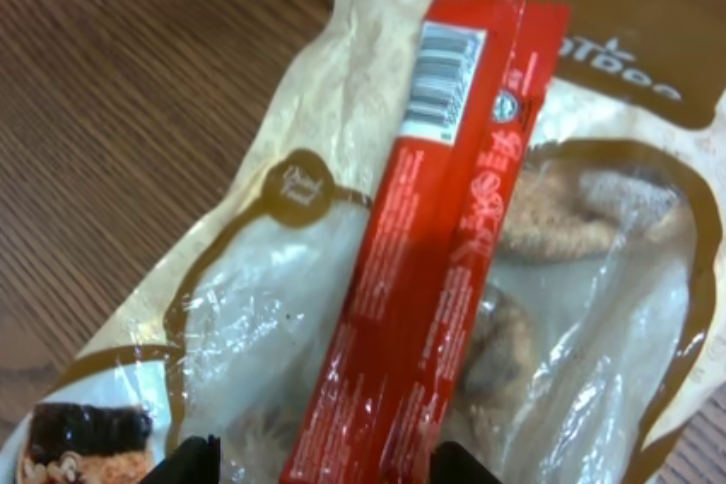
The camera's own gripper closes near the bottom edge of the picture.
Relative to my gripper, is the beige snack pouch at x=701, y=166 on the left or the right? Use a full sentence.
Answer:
The beige snack pouch at x=701, y=166 lies to the gripper's right.
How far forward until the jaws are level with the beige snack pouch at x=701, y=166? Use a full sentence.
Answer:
Ignoring sideways offset, the beige snack pouch at x=701, y=166 is ahead of the fingertips along the gripper's pointing direction by 4.9 centimetres.
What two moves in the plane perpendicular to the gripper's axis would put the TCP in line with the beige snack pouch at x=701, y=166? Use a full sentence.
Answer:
The in-plane displacement from the gripper axis to the beige snack pouch at x=701, y=166 amounts to 8.3 centimetres right and 4.0 centimetres up.
